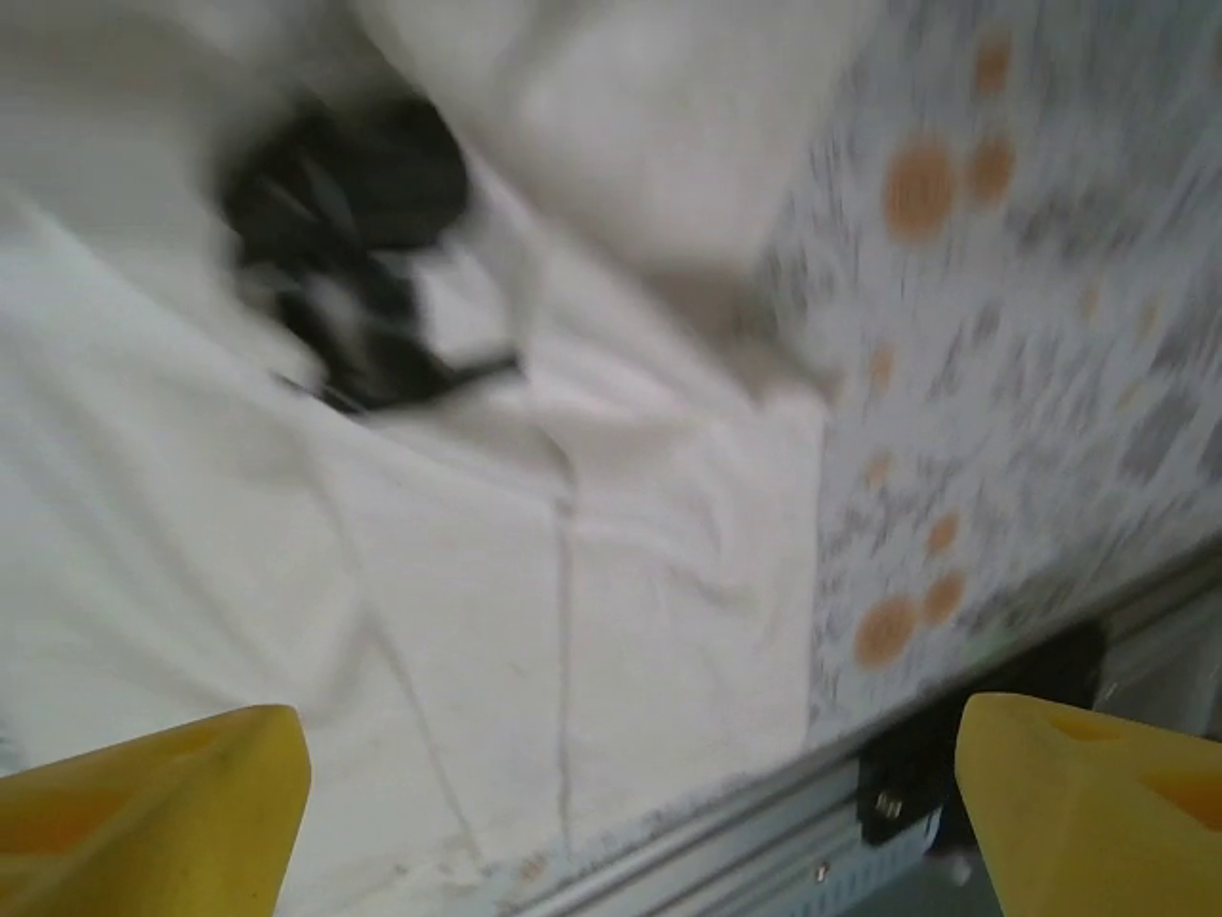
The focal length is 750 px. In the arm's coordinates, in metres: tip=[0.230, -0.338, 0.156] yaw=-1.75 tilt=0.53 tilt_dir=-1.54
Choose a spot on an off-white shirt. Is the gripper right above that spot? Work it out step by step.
Off-white shirt: pixel (478, 574)
Where the gripper would land: (377, 433)
Gap right in the picture ≈ 0.026 m
Gap up in the picture ≈ -0.052 m
Picture right, in the arm's axes = (cos(yaw), sin(yaw)) = (cos(-1.75), sin(-1.75)) = (-0.178, -0.984)
Picture up, in the arm's axes = (-sin(yaw), cos(yaw)) = (0.984, -0.178)
Move = gap right × picture right + gap up × picture up = 0.026 × (-0.178, -0.984) + (-0.052) × (0.984, -0.178) = (-0.056, -0.016) m
Goal = tip + move = (0.230, -0.338) + (-0.056, -0.016) = (0.174, -0.354) m
Length of the move = √((-0.056)² + (-0.016)²) = 0.058 m
Lined up (within 0.02 m)? 0.058 ≥ 0.02, so no
